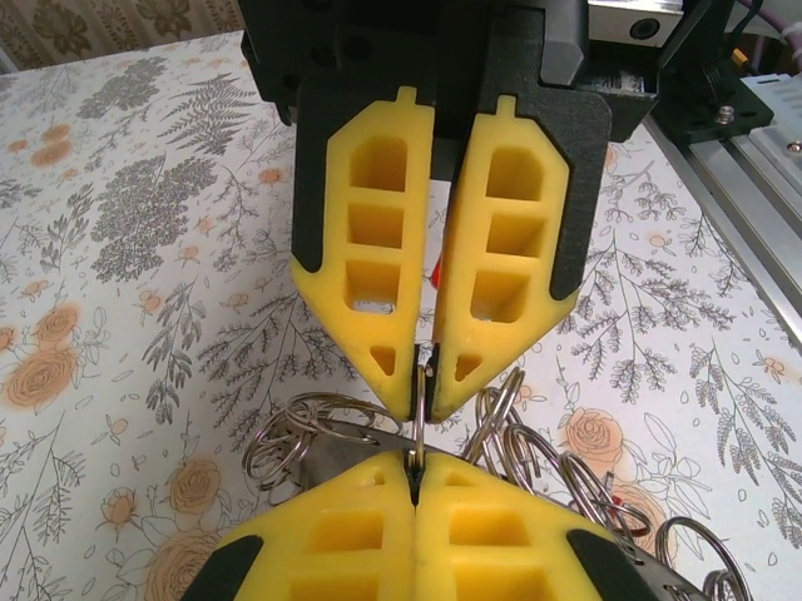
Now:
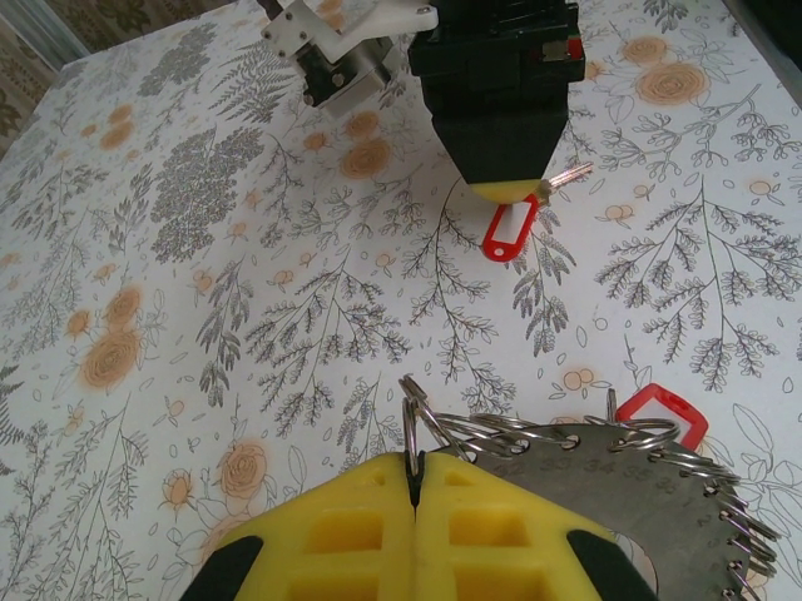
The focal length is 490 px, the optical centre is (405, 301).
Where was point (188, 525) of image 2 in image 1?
[131, 544]
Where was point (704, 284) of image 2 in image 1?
[619, 316]
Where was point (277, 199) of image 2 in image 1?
[231, 227]
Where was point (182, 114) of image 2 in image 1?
[128, 139]
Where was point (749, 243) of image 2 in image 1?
[651, 284]
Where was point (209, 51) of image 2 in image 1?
[159, 83]
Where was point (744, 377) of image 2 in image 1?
[652, 391]
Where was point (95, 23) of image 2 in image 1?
[29, 41]
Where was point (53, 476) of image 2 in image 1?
out of view
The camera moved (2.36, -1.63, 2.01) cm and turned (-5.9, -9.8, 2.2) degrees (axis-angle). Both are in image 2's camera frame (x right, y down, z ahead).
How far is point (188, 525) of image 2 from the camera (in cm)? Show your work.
Match in image 1: (131, 544)
Lens distortion: small
With the camera's turn undone = (131, 544) rotated by (5.9, 9.8, -2.2) degrees = (248, 477)
Disparity in x = 248 - 188 = 60 px
Pixels from centre = 248 - 405 = -157 px
Depth = (focal length × move right - pixels from centre × move ahead) / disparity = (490 × 2.36 - (-157) × 2.01) / 60 = (1156.4 - (-315.57)) / 60 = 1471.97 / 60 = 24.5 cm
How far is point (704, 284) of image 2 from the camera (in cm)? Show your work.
Match in image 1: (619, 316)
Lens distortion: small
With the camera's turn undone = (619, 316) rotated by (5.9, 9.8, -2.2) degrees = (728, 254)
Disparity in y = 254 - 284 = -30 px
Pixels from centre = 254 - 301 = -47 px
Depth = (focal length × move down - pixels from centre × move ahead) / disparity = (490 × (-1.63) - (-47) × 2.01) / (-30) = (-798.7 - (-94.47)) / (-30) = -704.23 / (-30) = 23.5 cm
